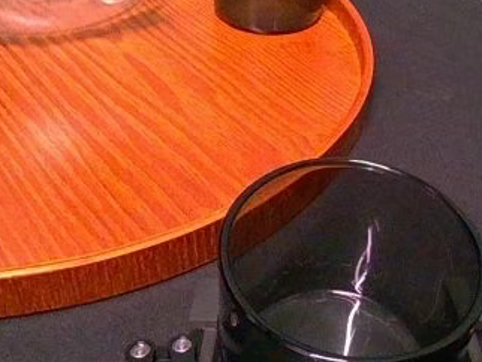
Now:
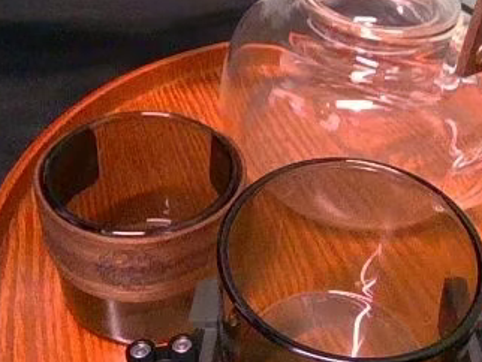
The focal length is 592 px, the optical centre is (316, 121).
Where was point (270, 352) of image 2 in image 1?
on the gripper
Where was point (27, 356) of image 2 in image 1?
out of view
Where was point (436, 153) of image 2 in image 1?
out of view
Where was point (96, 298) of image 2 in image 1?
out of view
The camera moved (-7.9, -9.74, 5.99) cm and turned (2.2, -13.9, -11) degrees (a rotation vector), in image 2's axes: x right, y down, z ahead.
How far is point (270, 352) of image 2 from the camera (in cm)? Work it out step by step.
In image 1: it moves with the camera, so can't triangulate
Estimated depth ≈ 14.3 cm
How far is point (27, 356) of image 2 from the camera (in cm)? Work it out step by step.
In image 1: out of view, so can't triangulate
Estimated depth ≈ 20.7 cm
